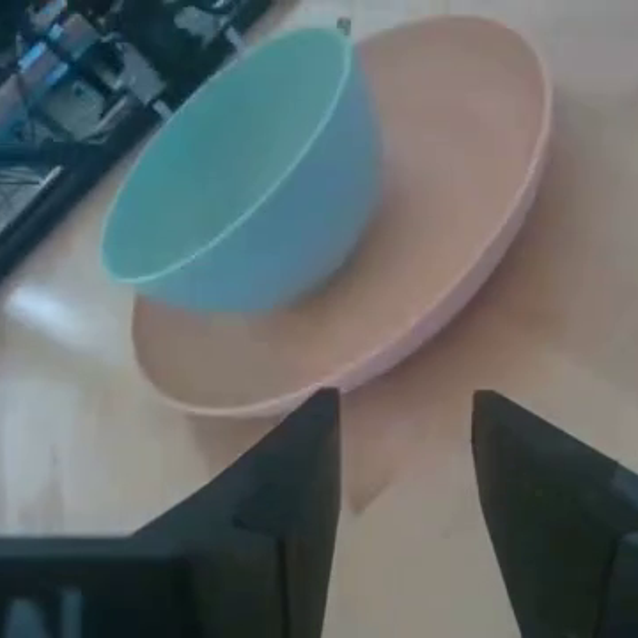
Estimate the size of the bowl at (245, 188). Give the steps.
True size ≈ 12.2 cm
Edge pixels: (150, 297), (365, 81)
Size in pixels = sqrt((365 - 150)^2 + (297 - 81)^2) = 305 px
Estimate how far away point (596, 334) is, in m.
0.198
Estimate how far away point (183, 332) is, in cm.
31.6
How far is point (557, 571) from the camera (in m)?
0.069
